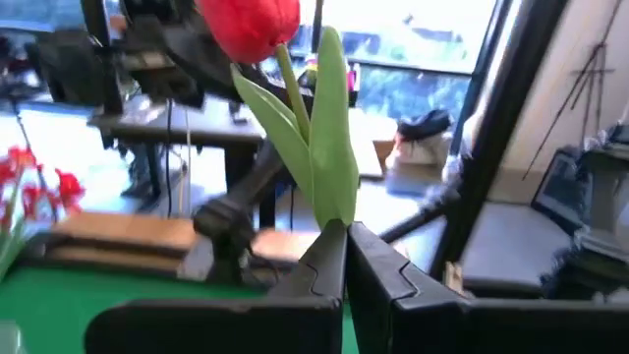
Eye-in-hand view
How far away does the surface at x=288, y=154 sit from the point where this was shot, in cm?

About 12.1 cm from the camera.

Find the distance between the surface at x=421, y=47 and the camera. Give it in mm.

3017 mm.

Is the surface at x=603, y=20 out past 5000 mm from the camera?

no

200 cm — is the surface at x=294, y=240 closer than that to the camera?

yes

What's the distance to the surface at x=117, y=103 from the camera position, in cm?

The surface at x=117, y=103 sits about 83.7 cm away.

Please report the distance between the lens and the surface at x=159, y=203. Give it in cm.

About 218.6 cm from the camera.

